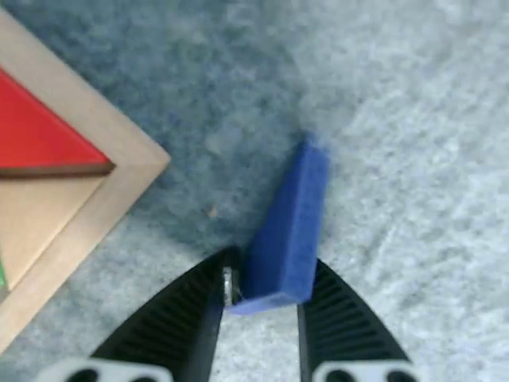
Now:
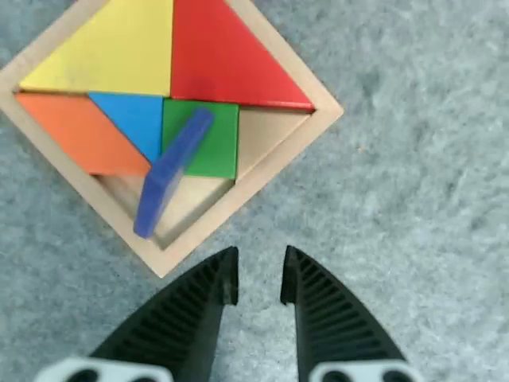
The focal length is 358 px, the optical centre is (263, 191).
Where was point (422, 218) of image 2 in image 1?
hidden
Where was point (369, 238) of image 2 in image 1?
[246, 330]
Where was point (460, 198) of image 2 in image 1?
[384, 268]
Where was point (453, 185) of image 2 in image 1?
[372, 250]
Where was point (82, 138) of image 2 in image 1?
out of view
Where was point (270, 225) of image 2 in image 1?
[96, 325]
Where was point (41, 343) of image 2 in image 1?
out of view
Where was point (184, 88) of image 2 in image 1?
out of view
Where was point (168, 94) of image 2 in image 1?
out of view
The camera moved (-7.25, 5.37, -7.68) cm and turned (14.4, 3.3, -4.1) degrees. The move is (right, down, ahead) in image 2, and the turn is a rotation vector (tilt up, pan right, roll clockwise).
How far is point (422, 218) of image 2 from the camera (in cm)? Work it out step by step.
Match in image 1: hidden, so can't triangulate
Depth ≈ 18.8 cm
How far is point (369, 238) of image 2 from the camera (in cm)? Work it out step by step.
Match in image 1: (246, 330)
Lens distortion: small
Without the rotation = (246, 330) rotated by (-14.4, -3.3, 4.1) degrees = (206, 446)
Parallax in y = 446 - 238 = 208 px
Pixels from centre = 446 - 191 = 255 px
Depth = (focal length · move down - pixels from centre · move ahead) / parallax = (358 · 5.37 - 255 · (-7.68)) / 208 = (1922.46 - (-1958.4)) / 208 = 3880.86 / 208 = 18.7 cm
